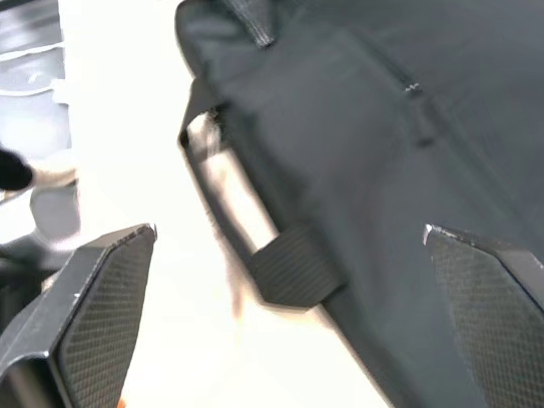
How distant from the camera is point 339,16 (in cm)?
28.0

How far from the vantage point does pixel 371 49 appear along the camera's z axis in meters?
0.260

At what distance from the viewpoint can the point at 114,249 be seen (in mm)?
78

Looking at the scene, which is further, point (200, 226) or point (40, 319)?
point (200, 226)

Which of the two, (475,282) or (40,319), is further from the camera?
(475,282)

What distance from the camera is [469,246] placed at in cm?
8.7

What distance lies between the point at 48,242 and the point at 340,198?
331mm

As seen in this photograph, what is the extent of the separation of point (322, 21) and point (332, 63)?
0.142 ft

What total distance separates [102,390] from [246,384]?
141 millimetres

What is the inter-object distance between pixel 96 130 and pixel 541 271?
0.284m

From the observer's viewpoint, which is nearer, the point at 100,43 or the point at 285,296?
the point at 285,296

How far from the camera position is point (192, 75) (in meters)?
0.298

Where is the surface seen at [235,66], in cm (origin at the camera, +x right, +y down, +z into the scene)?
(-2.6, -9.6, 27.4)

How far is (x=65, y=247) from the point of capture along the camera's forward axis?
0.420 meters

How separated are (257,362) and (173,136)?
0.160m

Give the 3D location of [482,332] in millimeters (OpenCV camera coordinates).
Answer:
(43, 26, 81)

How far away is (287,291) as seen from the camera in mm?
197

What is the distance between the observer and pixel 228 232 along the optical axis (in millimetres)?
236

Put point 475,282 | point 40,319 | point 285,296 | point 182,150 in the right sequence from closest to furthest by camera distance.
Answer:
point 40,319, point 475,282, point 285,296, point 182,150

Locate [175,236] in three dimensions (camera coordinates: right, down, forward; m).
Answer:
(-0.059, 0.020, 0.238)

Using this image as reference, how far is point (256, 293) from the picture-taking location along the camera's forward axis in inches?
8.36

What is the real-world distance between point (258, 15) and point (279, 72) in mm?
46

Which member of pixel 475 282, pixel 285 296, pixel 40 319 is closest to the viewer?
pixel 40 319
